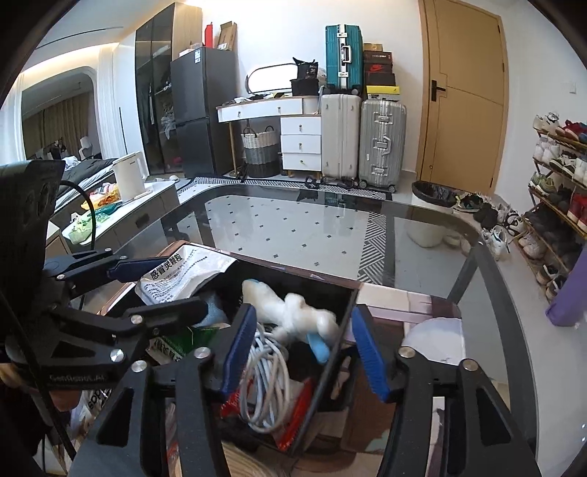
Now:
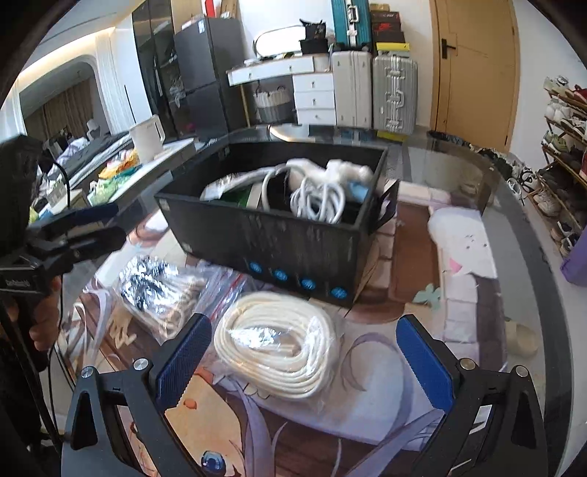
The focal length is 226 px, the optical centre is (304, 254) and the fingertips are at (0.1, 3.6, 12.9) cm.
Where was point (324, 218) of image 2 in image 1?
[263, 422]
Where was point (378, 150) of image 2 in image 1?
[347, 288]
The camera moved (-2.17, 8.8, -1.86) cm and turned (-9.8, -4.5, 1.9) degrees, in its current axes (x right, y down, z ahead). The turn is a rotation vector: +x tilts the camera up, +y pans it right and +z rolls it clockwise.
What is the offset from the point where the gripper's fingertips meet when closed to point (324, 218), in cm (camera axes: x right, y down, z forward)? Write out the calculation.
Match in image 1: (263, 422)
Lens distortion: too large to triangulate
Depth by eye ≈ 12.6 cm
Right of the camera = (x − centre x) × depth ÷ focal length = (324 − 304) × 12.6 ÷ 226 = 1.1 cm
Down from the camera = (y − centre y) × depth ÷ focal length = (218 − 254) × 12.6 ÷ 226 = -2.0 cm
From the fingertips = (right, down, depth) − fingertips = (1.1, -2.0, 12.6) − (0.1, 3.6, 12.9) = (1.0, -5.6, -0.3) cm
Would closing now pinch that exact spot? no
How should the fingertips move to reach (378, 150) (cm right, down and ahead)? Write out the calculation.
Match in image 1: (347, 288)
Lens distortion: too large to triangulate
Depth by eye ≈ 17.4 cm
Right of the camera ≈ 6.5 cm
Down from the camera ≈ -9.1 cm
From the fingertips = (right, down, depth) − fingertips = (6.5, -9.1, 17.4) − (0.1, 3.6, 12.9) = (6.4, -12.7, 4.5) cm
Would closing now pinch that exact spot? no
